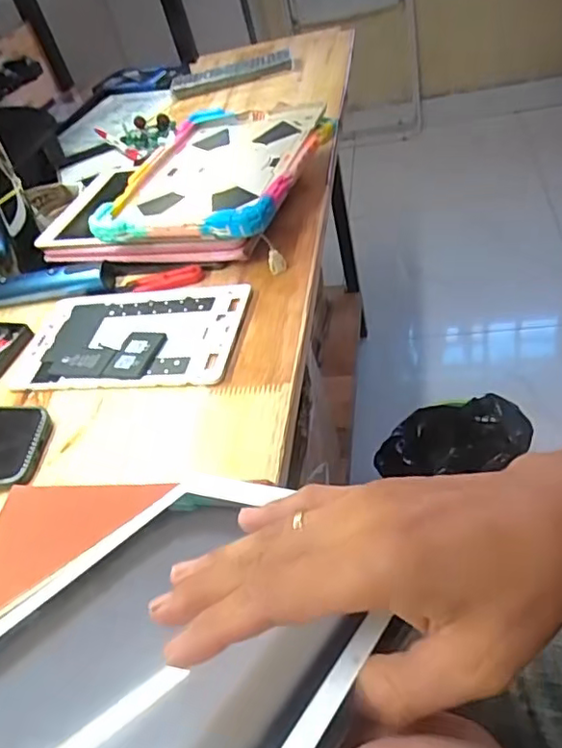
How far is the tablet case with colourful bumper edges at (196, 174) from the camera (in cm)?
63.1
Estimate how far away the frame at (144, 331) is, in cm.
54.2
